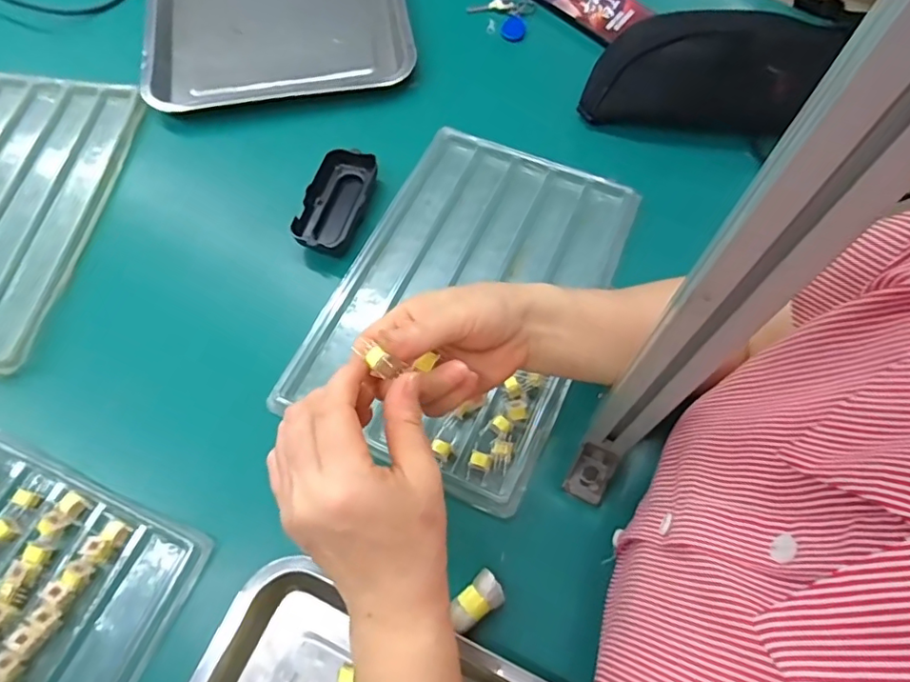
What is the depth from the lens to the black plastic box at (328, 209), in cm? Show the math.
Opposite edges: (357, 152), (315, 250)
Physical size across the view ≈ 10.0 cm
Size in the image = √((357 − 315)² + (250 − 152)²) = 107 px
Focal length ≈ 560 px
Distance = focal length × physical size / size in the image = 560 × 10.0 / 107 = 52.3 cm
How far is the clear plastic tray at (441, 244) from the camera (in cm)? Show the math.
Opposite edges: (600, 177), (450, 495)
Physical size across the view ≈ 30.5 cm
Size in the image = √((600 − 450)² + (495 − 177)²) = 352 px
Distance = focal length × physical size / size in the image = 560 × 30.5 / 352 = 48.5 cm
